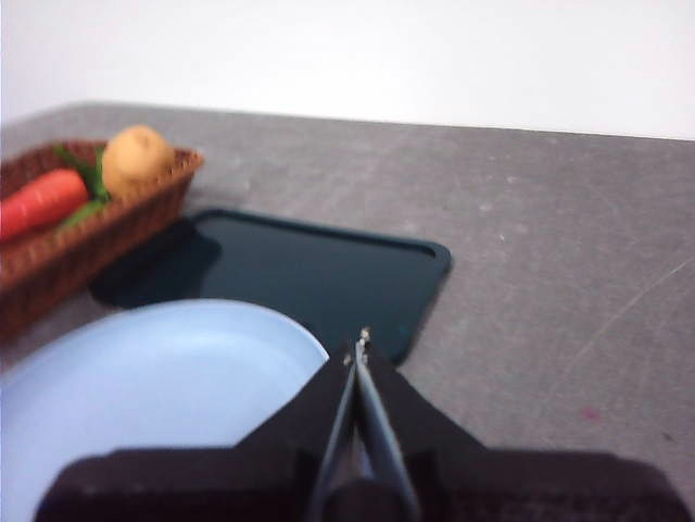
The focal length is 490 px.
Quick one: depth of the dark tray at [294, 273]? [m] Just the number. -> 0.396
how about the blue plate at [142, 381], is it farther than 0.17 metres from the camera
(Y/N) -> Y
If you stretched a string from the dark tray at [294, 273] straight to the point at [272, 141], how long would it be? [m] Just the number. -> 0.368
Please compare the point at [454, 258] and the point at [408, 144] and say which is nearer to the camera. -> point at [454, 258]
What's the camera depth reading for the point at [193, 30]? [m] Just the number. -> 0.802
